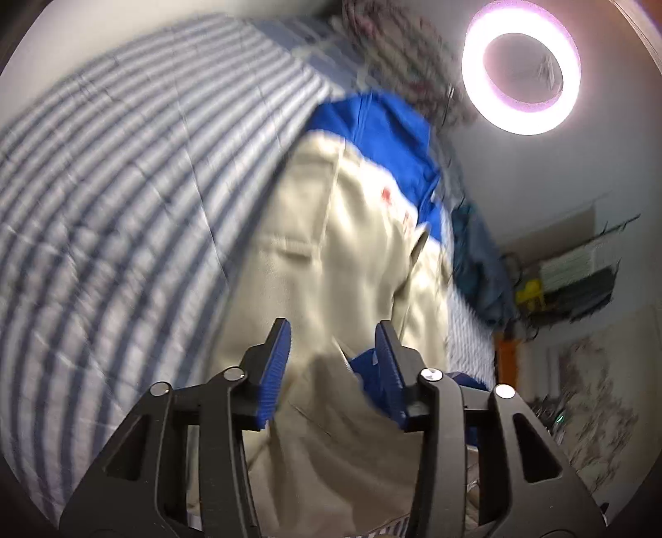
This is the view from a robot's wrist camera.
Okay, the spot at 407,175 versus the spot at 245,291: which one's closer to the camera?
the spot at 245,291
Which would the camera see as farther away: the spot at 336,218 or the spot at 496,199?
the spot at 496,199
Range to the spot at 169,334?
approx. 119 mm
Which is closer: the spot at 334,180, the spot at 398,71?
the spot at 334,180
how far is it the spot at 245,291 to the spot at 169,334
approx. 56 mm
